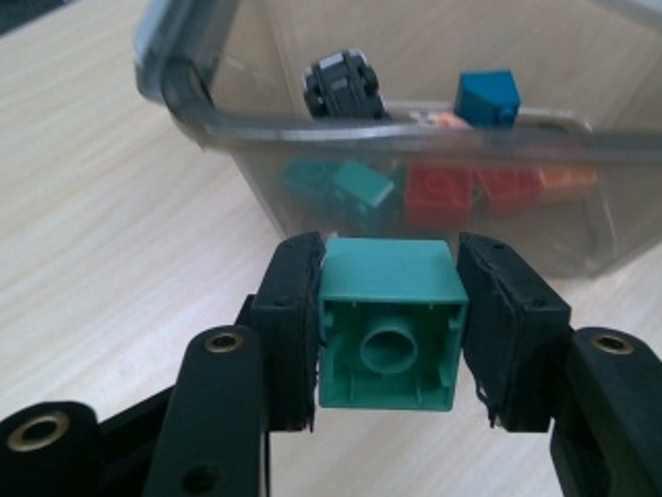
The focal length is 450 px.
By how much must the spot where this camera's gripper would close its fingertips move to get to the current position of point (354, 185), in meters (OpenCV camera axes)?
(-0.006, -0.032, 0.066)

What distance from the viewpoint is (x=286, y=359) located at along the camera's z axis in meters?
0.078

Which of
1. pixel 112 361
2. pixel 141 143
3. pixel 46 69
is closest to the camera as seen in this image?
pixel 112 361

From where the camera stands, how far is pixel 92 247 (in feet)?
0.920

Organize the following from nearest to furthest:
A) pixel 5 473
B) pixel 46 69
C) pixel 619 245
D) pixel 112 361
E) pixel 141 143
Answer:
pixel 5 473 → pixel 619 245 → pixel 112 361 → pixel 141 143 → pixel 46 69

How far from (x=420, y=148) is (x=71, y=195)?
0.850ft

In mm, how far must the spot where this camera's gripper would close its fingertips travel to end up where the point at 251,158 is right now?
88

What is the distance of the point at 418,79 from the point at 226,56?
6.96 inches

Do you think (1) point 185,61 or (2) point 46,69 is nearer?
(1) point 185,61

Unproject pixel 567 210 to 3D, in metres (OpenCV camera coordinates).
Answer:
(0.097, -0.016, 0.179)

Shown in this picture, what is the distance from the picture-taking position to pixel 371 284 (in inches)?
3.84

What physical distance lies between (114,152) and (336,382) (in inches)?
10.97

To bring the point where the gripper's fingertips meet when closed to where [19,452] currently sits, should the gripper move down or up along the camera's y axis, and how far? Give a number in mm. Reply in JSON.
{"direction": "down", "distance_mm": 18}

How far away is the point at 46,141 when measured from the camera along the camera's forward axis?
32.6cm

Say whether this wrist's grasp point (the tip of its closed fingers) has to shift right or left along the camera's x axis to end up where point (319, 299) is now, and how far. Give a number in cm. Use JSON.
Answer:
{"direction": "left", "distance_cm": 1.8}

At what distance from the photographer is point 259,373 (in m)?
0.066

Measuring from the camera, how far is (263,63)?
0.771 ft

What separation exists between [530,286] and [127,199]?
10.86 inches

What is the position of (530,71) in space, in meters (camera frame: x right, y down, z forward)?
(0.147, -0.130, 0.322)

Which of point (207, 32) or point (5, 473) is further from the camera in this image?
point (207, 32)

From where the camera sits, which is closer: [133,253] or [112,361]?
[112,361]

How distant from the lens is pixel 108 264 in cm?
27.4

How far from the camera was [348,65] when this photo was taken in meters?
0.256

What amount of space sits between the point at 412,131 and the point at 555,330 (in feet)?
0.264

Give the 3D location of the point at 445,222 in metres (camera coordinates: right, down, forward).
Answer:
(0.051, -0.011, 0.197)

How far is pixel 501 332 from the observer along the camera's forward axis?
0.079m

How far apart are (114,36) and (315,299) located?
0.385 metres
